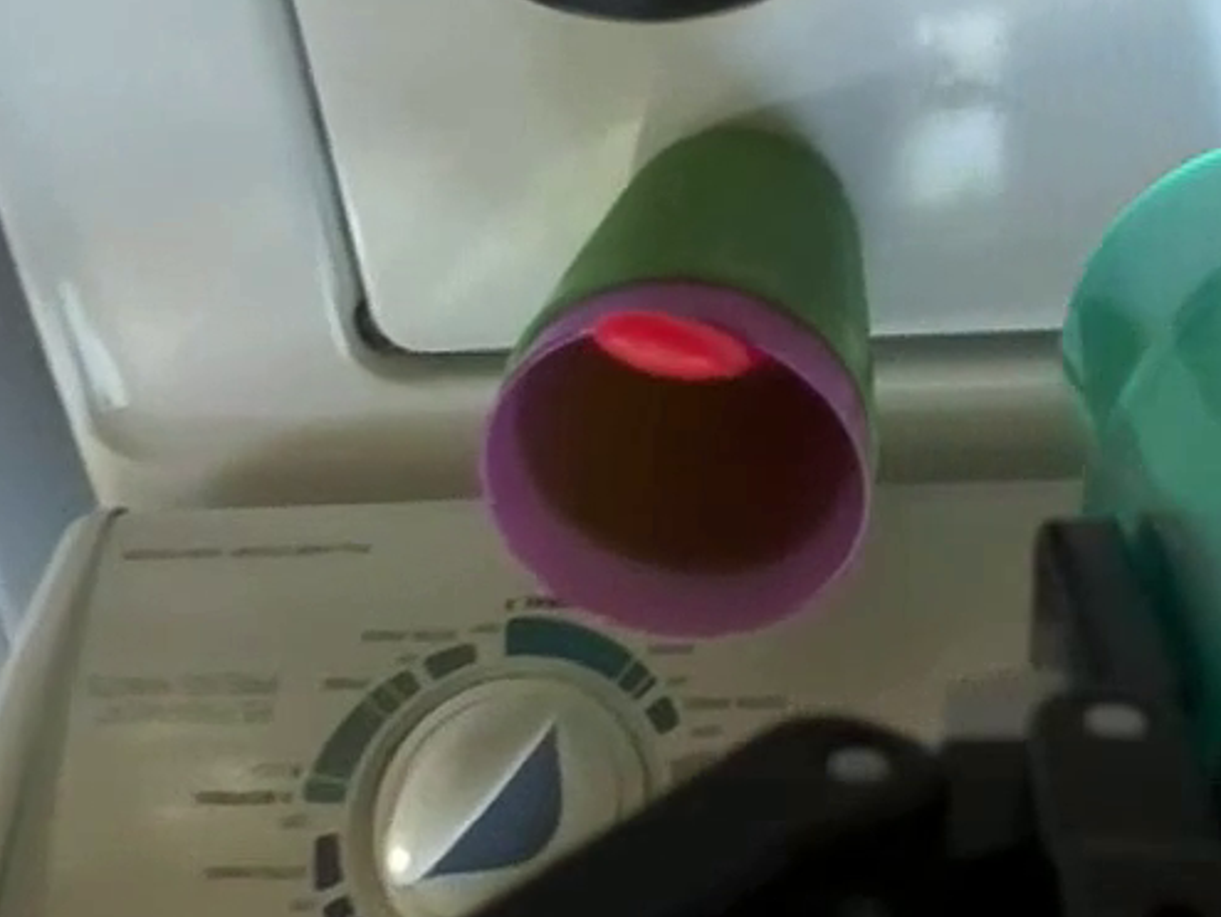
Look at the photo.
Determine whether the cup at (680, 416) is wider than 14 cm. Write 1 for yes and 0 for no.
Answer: 0
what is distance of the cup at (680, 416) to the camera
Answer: Around 0.404 m.
